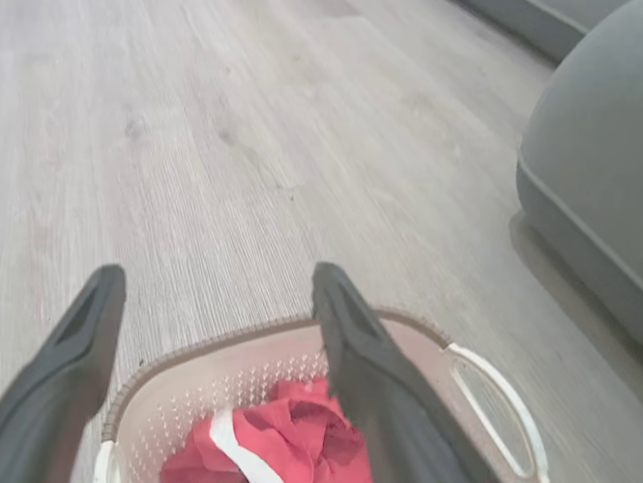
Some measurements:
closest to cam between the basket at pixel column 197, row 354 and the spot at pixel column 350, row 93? I'd say the basket at pixel column 197, row 354.
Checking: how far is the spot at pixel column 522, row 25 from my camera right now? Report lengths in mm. 1195 millimeters from the camera.
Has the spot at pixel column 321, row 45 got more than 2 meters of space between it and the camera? no
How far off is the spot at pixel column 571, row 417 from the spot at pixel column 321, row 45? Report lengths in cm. approx 93.4 centimeters
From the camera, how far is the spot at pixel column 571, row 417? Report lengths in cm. I'd estimate 58.1 centimeters.
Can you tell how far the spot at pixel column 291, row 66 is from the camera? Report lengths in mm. About 1070 millimeters.
